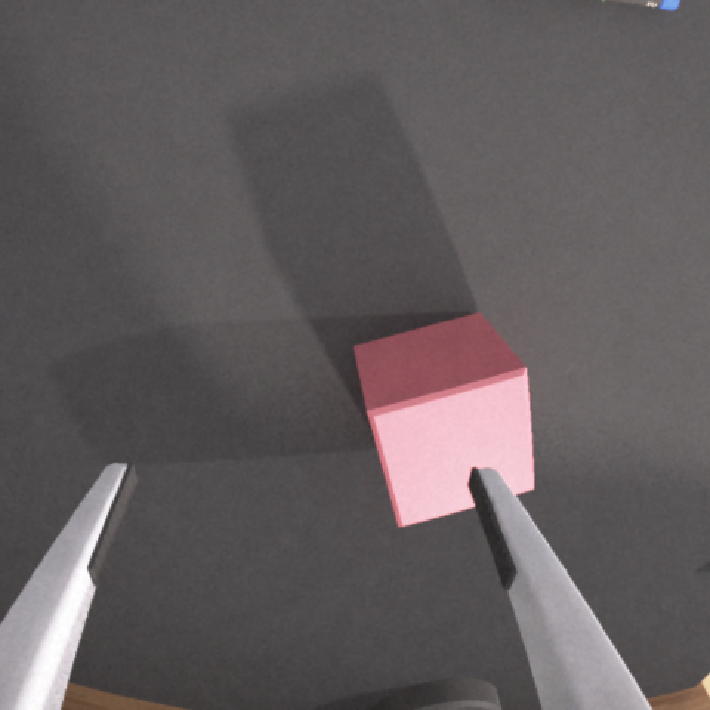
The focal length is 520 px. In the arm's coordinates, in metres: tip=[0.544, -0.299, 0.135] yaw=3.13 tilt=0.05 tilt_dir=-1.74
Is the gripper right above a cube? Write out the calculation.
Cube: at (445, 413)
Going straight down, the gripper lands at: (302, 333)
Offset right in the picture ≈ 0.039 m
Offset up in the picture ≈ -0.004 m
Picture right, in the arm's axes = (cos(yaw), sin(yaw)) = (cos(3.13), sin(3.13)) = (-1.000, 0.012)
Picture up, in the arm's axes = (-sin(yaw), cos(yaw)) = (-0.012, -1.000)
Move = offset right × picture right + offset up × picture up = 0.039 × (-1.000, 0.012) + (-0.004) × (-0.012, -1.000) = (-0.039, 0.004) m
Target = tip + move = (0.544, -0.299) + (-0.039, 0.004) = (0.505, -0.295) m
Distance to move = √((-0.039)² + 0.004²) = 0.039 m
Lined up (within 0.02 m)? 0.039 ≥ 0.02, so no
